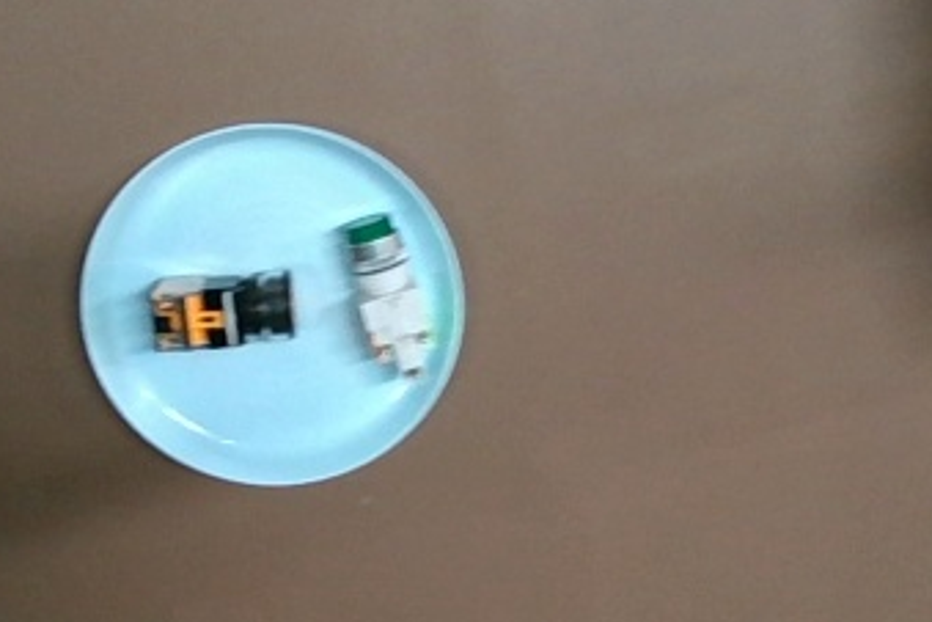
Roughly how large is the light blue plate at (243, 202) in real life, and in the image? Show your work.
True size ≈ 18.8 cm
Edges: (81, 305), (463, 305)
Size in pixels = 463 - 81 = 382 px
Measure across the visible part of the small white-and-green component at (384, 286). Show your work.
True size ≈ 7.9 cm
Edges: (362, 218), (414, 375)
Size in pixels = √((414 - 362)² + (375 - 218)²) = 165 px
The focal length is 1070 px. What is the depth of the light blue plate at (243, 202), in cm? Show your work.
Depth = focal length · true size / size in pixels = 1070 · 18.8 / 382 = 52.7 cm
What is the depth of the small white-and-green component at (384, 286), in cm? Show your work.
Depth = focal length · true size / size in pixels = 1070 · 7.9 / 165 = 51.2 cm
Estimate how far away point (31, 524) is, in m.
0.57
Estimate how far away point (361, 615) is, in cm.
60.0
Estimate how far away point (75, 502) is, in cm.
56.5
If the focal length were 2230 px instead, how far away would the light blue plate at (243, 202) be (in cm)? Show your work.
Depth = focal length · true size / size in pixels = 2230 · 18.8 / 382 = 109.7 cm
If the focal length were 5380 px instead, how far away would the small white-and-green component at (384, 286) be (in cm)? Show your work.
Depth = focal length · true size / size in pixels = 5380 · 7.9 / 165 = 257.6 cm
